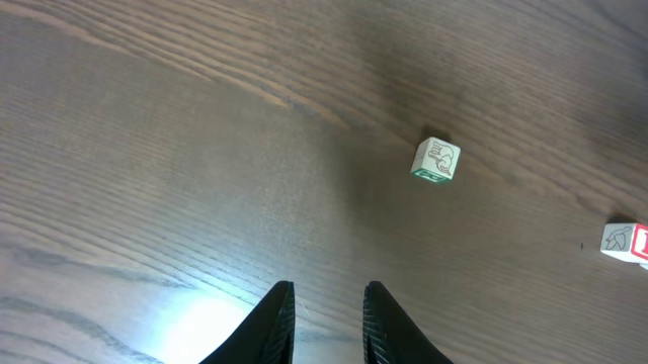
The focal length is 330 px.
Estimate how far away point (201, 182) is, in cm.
29.6
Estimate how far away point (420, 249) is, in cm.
30.6
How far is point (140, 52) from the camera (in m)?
0.308
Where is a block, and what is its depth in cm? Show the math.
Position in the image: (624, 246)
Edges: (624, 223), (624, 260)
Size in pixels = 260 - 223 = 37 px
Real size ≈ 3.5 cm
Depth = focal length × real size / size in pixels = 330 × 3.5 / 37 = 31.2 cm
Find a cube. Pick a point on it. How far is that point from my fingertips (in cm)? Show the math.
Where the fingertips would meet: pixel (323, 298), depth ≈ 9.5 cm
Cube: pixel (437, 153), depth ≈ 29.0 cm
Forward = object depth - fingertip depth = 29.0 - 9.5 = 19.5 cm
Right of the fingertips ≈ 9.9 cm
Down from the fingertips ≈ -5.9 cm
Straight-line distance = √(forward² + right² + down²) = √(19.5² + 9.9² + (-5.9)²) = 22.7 cm
